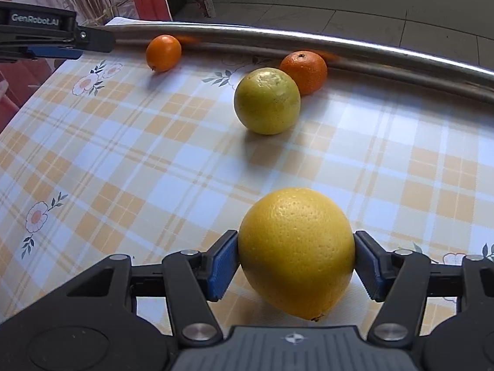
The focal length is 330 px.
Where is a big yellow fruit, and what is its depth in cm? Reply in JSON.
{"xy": [297, 254], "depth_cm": 11.4}
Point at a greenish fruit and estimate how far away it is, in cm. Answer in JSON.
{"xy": [267, 101], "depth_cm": 21.4}
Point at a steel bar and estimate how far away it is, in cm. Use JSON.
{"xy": [428, 66], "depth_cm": 23.8}
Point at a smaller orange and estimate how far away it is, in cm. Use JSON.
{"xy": [162, 52], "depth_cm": 28.9}
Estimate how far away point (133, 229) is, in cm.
20.2
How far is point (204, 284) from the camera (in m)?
0.091
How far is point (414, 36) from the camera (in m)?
1.117
